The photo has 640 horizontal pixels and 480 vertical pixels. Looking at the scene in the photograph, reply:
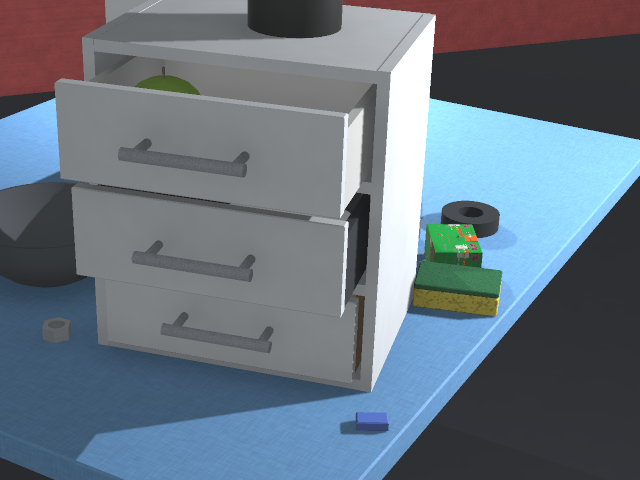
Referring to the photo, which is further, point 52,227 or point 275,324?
point 52,227

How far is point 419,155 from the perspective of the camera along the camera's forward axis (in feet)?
3.843

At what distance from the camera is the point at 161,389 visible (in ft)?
3.570

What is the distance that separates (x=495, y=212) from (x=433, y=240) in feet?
0.528

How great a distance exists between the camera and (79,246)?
40.75 inches

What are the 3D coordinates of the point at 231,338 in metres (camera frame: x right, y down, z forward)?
(-0.080, 0.089, 1.059)

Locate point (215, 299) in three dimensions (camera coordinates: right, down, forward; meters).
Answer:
(-0.097, 0.055, 1.087)

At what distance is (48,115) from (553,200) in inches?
30.13

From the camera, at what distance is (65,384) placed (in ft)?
3.577

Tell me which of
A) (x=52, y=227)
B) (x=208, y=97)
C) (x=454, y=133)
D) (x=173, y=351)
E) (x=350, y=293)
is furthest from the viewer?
(x=454, y=133)

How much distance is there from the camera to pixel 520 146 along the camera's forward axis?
171.2cm

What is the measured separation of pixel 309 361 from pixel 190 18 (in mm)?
341

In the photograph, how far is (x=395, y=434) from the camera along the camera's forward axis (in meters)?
1.035

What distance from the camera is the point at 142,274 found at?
1.029 meters

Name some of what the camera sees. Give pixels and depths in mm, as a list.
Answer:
- block (371, 421): 1036 mm
- bowl (38, 227): 1344 mm

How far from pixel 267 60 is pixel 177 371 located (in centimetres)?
31.9

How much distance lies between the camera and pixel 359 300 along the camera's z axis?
42.77 inches

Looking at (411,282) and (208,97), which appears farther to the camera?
(411,282)
